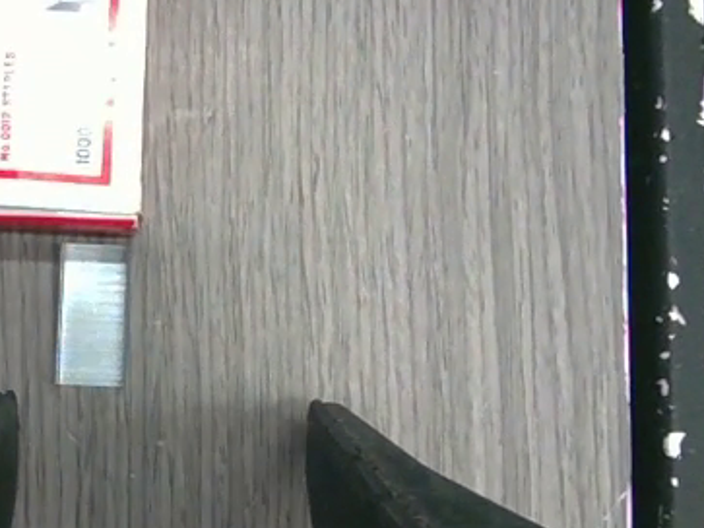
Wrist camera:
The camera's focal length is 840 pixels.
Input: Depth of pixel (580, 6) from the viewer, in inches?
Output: About 7.1in
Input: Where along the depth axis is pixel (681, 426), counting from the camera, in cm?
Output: About 17.4cm
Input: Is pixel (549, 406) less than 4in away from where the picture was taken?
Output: No
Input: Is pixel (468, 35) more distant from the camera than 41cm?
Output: No
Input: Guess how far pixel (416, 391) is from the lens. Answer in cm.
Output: About 16.2cm
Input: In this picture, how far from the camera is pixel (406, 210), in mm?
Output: About 166mm
